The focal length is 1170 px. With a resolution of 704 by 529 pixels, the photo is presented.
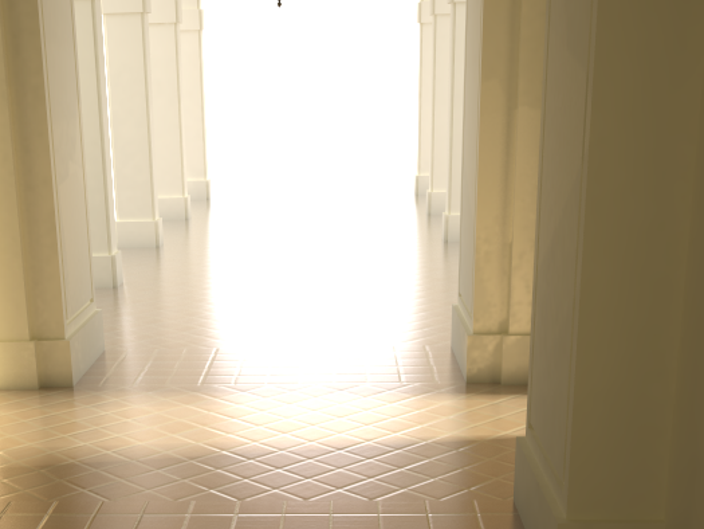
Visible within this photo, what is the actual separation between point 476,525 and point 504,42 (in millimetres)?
4514

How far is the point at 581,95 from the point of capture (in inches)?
232

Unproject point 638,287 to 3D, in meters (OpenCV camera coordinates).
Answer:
(1.36, 0.13, 5.78)

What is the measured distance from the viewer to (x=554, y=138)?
21.6ft

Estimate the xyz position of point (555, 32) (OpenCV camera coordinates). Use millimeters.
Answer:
(1063, -1189, 6627)

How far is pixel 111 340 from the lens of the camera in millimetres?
12305

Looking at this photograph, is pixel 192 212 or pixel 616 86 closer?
pixel 616 86

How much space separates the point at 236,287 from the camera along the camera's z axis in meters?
15.4

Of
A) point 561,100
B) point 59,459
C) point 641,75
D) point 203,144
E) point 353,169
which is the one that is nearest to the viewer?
point 641,75

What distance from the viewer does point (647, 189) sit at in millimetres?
5711

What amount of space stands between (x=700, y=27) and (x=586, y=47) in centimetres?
50

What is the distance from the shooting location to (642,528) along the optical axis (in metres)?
5.91

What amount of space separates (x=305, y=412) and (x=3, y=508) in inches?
114

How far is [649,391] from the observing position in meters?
5.85

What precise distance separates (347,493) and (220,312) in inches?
254

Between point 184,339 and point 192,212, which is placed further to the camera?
point 192,212

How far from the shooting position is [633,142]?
224 inches

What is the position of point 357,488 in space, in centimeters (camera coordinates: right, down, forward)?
(4, 147, 767)

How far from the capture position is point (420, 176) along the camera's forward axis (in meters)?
26.9

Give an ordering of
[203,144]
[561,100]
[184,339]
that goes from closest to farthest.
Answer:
[561,100], [184,339], [203,144]

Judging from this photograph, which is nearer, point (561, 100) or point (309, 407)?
point (561, 100)

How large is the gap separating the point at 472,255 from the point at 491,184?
656mm

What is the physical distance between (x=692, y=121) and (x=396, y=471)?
10.9ft
